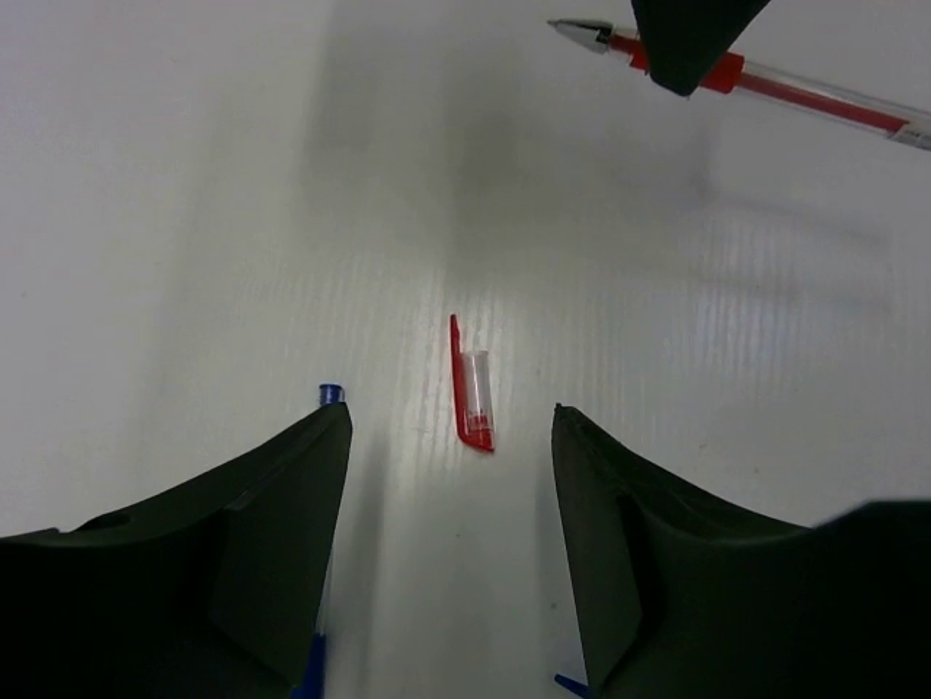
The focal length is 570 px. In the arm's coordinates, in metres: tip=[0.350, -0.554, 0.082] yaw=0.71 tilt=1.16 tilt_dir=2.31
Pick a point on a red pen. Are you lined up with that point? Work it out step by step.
Red pen: pixel (904, 124)
Where the gripper would land if it went straight down: (461, 446)
Offset right in the picture ≈ 0.129 m
Offset up in the picture ≈ 0.080 m
Picture right, in the arm's axes = (cos(yaw), sin(yaw)) = (cos(0.71), sin(0.71)) = (0.758, 0.652)
Picture up, in the arm's axes = (-sin(yaw), cos(yaw)) = (-0.652, 0.758)
Move = offset right · picture right + offset up · picture up = 0.129 · (0.758, 0.652) + 0.080 · (-0.652, 0.758) = (0.046, 0.145) m
Goal = tip + move = (0.350, -0.554) + (0.046, 0.145) = (0.396, -0.409) m
Length of the move = √(0.046² + 0.145²) = 0.152 m
Lined up (within 0.02 m)? 0.152 ≥ 0.02, so no
